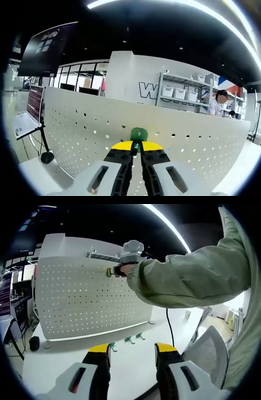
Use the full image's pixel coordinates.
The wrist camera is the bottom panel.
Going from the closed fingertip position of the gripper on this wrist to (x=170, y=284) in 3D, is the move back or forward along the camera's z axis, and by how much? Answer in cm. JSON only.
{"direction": "forward", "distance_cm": 2.2}

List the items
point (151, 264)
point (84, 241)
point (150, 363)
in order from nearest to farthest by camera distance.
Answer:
point (151, 264) < point (150, 363) < point (84, 241)

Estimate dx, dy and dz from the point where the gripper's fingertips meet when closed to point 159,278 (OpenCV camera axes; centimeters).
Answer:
(5.6, -9.9, 3.2)

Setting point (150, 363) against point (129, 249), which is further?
point (150, 363)

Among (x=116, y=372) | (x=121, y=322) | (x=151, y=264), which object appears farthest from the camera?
(x=121, y=322)

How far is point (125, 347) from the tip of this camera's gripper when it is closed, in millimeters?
264

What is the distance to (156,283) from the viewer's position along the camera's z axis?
163mm

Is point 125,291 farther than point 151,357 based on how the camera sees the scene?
Yes

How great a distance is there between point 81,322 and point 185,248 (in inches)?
162.47

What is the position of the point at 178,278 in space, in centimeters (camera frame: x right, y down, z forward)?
(8.3, -4.4, 13.3)

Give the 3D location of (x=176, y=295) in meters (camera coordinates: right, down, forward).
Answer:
(0.086, -0.017, 0.152)

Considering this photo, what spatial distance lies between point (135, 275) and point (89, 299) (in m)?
0.252

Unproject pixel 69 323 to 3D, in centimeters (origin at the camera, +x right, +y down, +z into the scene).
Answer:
(-27.5, 8.6, 29.9)

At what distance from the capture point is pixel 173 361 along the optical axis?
61mm

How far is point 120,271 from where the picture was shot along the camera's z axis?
0.884ft

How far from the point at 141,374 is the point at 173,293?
0.855 feet

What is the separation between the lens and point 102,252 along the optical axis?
244.7 centimetres

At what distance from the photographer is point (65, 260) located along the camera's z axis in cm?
23.0

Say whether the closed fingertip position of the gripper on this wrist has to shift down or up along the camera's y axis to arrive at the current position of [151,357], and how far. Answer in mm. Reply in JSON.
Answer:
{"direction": "down", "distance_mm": 165}

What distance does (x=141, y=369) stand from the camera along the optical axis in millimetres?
234

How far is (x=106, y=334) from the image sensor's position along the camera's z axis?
1.381 feet

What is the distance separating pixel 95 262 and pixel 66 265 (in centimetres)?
12.6

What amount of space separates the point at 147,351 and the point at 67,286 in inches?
16.84

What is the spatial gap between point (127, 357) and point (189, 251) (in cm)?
355.1

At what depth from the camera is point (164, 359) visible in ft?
0.225

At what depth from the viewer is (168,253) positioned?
333.9cm
